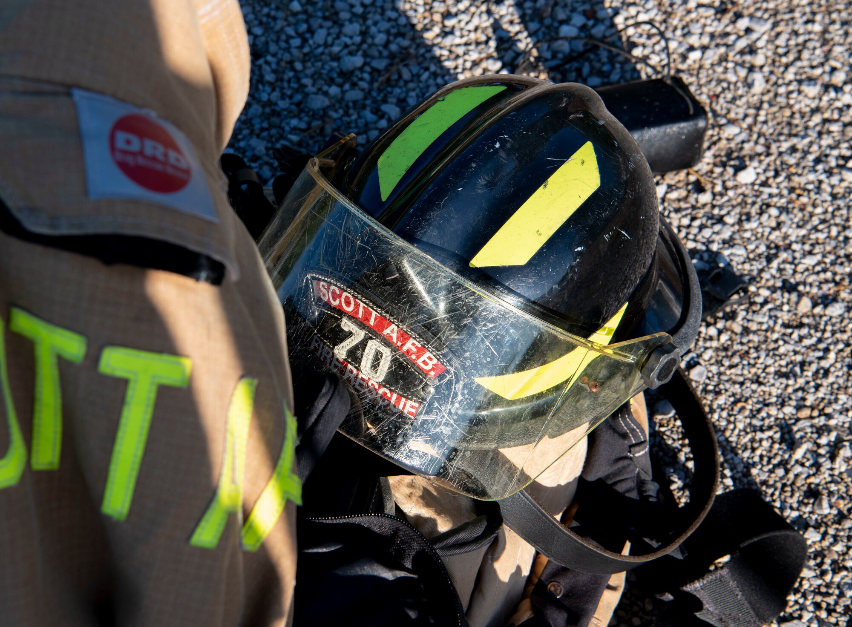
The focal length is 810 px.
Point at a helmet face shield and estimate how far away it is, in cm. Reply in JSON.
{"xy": [437, 350], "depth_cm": 59.8}
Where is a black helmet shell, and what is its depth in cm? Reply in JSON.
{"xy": [508, 169], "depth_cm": 63.0}
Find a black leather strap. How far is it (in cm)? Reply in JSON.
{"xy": [589, 549], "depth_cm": 68.1}
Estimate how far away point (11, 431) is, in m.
0.398
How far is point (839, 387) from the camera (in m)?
0.896
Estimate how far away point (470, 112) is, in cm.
69.0
